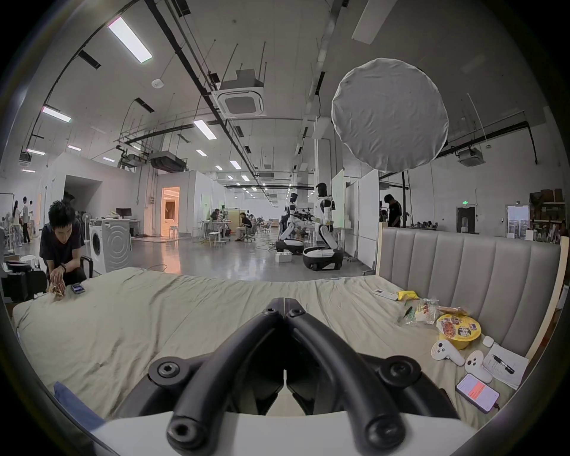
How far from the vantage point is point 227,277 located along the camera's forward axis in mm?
2504

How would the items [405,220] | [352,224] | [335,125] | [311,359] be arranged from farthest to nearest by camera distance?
1. [352,224]
2. [405,220]
3. [335,125]
4. [311,359]

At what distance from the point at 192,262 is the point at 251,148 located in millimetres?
6531

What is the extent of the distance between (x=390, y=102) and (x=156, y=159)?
7586 mm

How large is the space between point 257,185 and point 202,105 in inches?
158.46

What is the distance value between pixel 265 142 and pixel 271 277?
666.9cm

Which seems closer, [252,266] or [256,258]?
[252,266]

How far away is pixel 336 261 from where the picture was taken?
2.828 meters

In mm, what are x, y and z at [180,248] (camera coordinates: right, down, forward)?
(-3144, 609, 4408)

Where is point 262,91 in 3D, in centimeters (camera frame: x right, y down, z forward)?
(-41.7, -254.7, 244.4)

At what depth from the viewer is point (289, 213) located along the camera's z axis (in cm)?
409.3

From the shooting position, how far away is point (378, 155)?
3.428 feet

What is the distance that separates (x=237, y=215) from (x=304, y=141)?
422.2 centimetres

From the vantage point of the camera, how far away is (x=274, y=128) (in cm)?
631.4

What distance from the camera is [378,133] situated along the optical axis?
0.931m

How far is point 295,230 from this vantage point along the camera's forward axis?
466.2cm

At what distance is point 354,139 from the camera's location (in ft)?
3.482

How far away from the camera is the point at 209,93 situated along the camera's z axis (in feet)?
8.624

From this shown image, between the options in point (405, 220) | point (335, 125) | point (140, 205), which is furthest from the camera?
point (140, 205)

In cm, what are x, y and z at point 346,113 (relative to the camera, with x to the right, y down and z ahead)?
(42.9, -80.4, 95.5)

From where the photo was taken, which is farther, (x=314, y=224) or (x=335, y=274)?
(x=314, y=224)

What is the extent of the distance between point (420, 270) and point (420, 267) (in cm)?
1.9

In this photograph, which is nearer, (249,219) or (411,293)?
(411,293)
